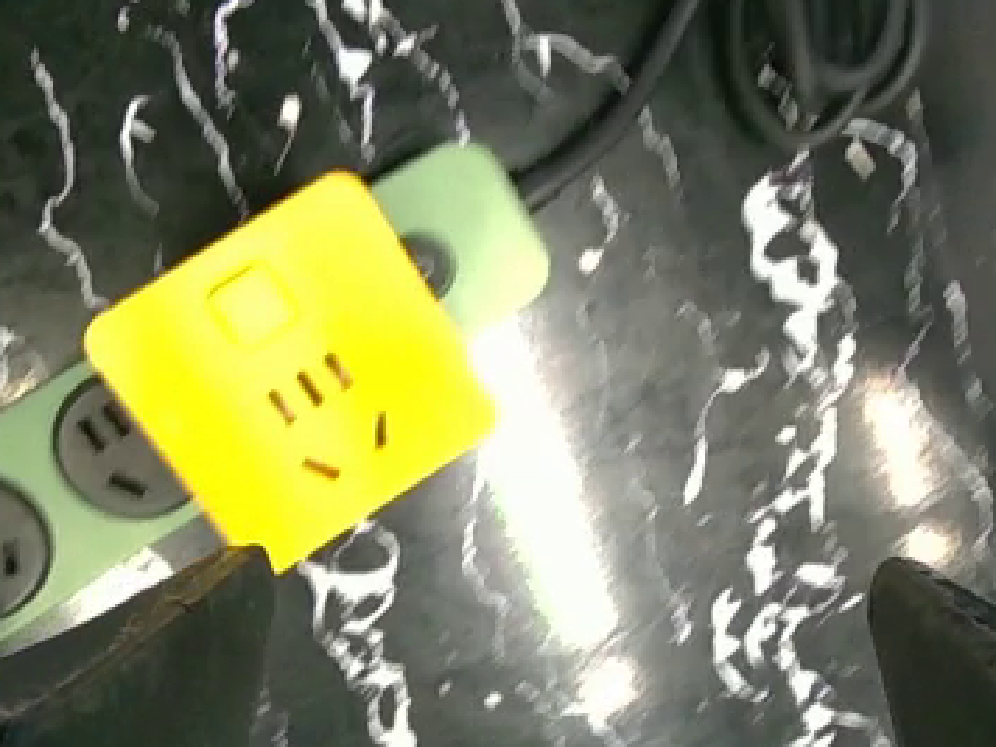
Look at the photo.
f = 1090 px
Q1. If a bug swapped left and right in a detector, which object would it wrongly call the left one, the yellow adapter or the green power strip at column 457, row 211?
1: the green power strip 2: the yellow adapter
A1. 1

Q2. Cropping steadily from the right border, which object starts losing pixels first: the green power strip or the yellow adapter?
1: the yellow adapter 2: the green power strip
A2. 2

